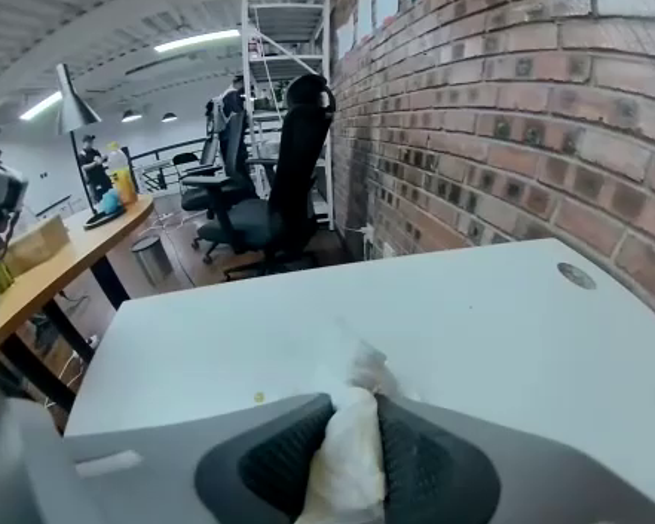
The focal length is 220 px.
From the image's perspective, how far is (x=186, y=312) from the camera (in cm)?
17.0

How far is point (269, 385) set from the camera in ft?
0.383

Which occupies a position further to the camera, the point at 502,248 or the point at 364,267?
the point at 502,248

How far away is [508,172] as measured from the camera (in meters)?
0.354

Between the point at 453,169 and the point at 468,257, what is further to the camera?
the point at 453,169

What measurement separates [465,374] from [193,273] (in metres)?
1.918

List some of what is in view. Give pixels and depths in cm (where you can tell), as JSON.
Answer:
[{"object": "tissue", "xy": [343, 481]}, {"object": "white table", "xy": [541, 342], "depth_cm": 11.9}]

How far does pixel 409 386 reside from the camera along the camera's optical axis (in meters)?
0.109

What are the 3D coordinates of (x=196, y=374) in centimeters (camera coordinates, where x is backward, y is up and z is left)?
(-12.2, -6.9, 8.5)

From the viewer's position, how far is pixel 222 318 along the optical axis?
0.164m

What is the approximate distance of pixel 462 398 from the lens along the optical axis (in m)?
0.098

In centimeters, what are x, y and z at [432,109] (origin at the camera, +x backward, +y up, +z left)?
(-54.3, 44.8, -28.8)

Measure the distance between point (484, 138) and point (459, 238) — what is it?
9.85 inches

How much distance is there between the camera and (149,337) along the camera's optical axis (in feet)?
0.484

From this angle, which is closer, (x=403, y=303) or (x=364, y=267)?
(x=403, y=303)

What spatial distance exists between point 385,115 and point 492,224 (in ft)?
2.206

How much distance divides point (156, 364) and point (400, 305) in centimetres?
18.5

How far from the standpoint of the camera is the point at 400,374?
11.6cm
